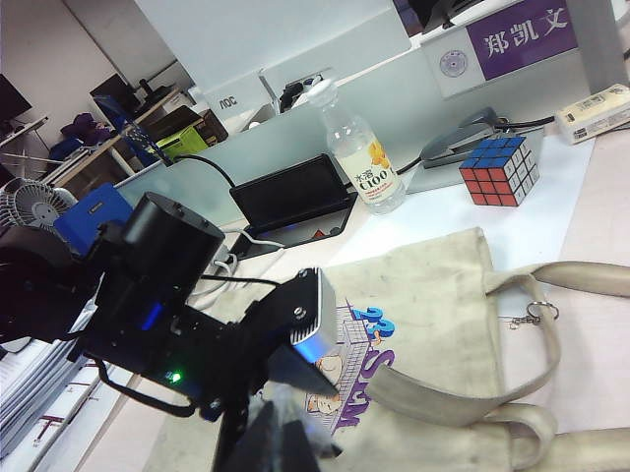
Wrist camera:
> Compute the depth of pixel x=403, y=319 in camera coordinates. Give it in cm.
Pixel x=403, y=319 sits about 46.6 centimeters away.
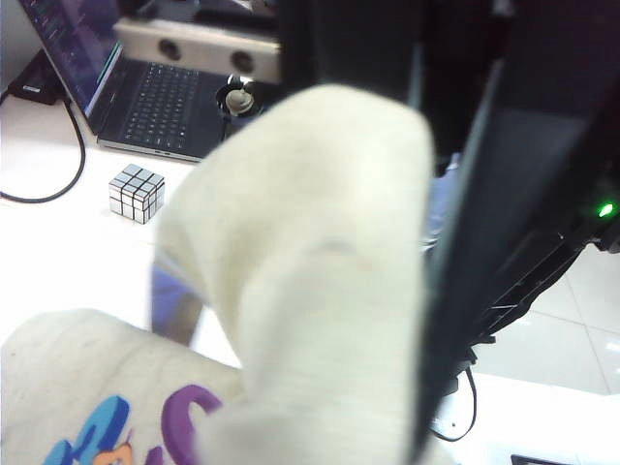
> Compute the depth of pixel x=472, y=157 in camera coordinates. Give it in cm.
Pixel x=472, y=157 sits about 6.8 centimeters away.
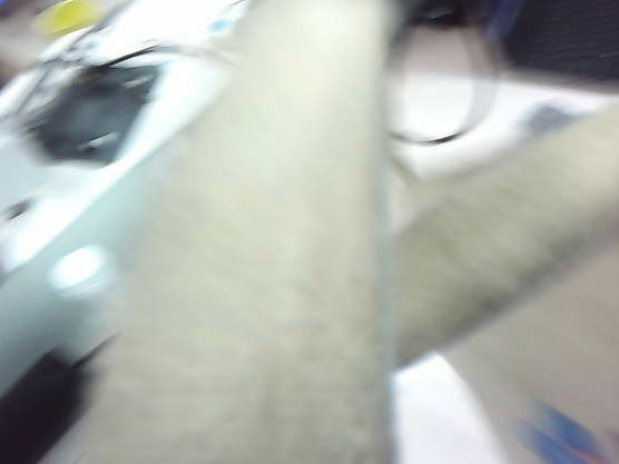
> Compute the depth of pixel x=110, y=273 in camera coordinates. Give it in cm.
Pixel x=110, y=273 sits about 46.7 centimeters away.
